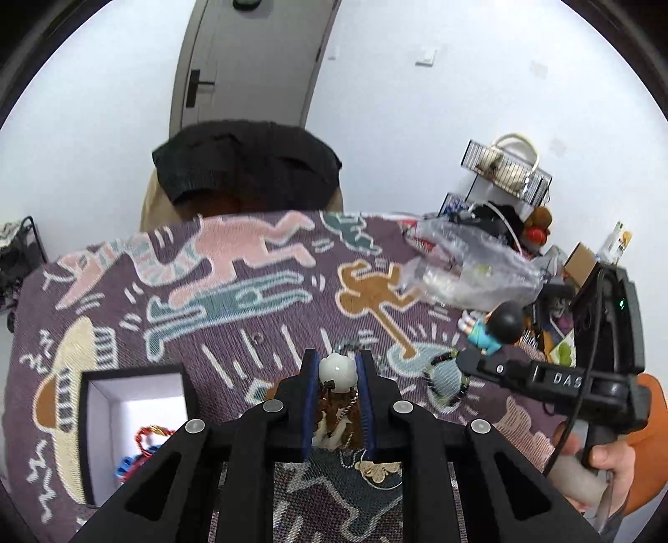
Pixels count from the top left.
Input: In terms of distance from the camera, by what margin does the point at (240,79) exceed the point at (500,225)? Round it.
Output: Around 0.58 m
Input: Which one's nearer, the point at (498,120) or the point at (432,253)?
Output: The point at (432,253)
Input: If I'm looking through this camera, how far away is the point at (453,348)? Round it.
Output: Around 0.34 m
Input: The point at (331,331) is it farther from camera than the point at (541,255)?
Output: No
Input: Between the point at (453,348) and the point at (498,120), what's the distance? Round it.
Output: Around 0.81 m
